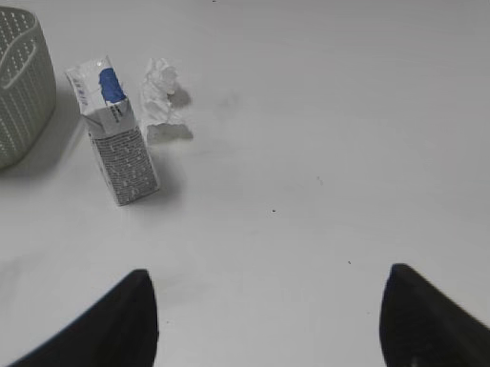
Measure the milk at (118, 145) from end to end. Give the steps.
Actual size ≈ 11.5 cm
Endpoints: (87, 62), (138, 198)
Size in the image = sqrt((138 - 87)^2 + (198 - 62)^2) = 145 px
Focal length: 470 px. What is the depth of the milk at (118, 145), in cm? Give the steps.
Distance from the camera = focal length * actual size / size in the image = 470 * 11.5 / 145 = 37.3 cm
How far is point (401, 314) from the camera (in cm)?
10.5
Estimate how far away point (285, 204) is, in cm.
40.1
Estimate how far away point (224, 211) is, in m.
0.398
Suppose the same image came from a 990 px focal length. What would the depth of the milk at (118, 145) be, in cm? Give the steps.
Distance from the camera = focal length * actual size / size in the image = 990 * 11.5 / 145 = 78.5 cm
